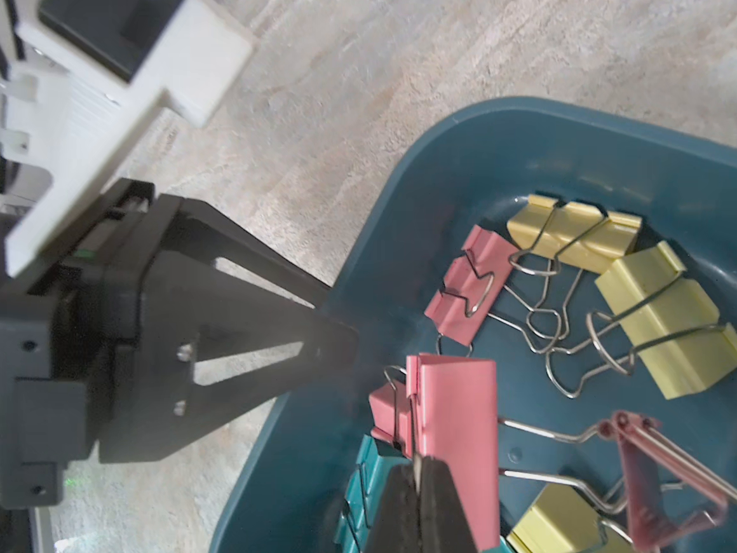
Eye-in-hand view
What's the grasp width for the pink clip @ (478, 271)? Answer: A gripper closing on the pink clip @ (478, 271) needs an opening of about 2.6 centimetres.
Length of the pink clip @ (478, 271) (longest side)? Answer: The maximum extent of the pink clip @ (478, 271) is roughly 5.1 centimetres.
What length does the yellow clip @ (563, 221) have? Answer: The span of the yellow clip @ (563, 221) along its longest direction is 5.1 centimetres.
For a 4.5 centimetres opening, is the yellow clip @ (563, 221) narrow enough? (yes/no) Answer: yes
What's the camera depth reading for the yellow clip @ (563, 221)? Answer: Measured from the camera, the yellow clip @ (563, 221) is 18.7 centimetres away.
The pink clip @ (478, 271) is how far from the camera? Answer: Relative to the camera, the pink clip @ (478, 271) sits at a depth of 20.2 centimetres.
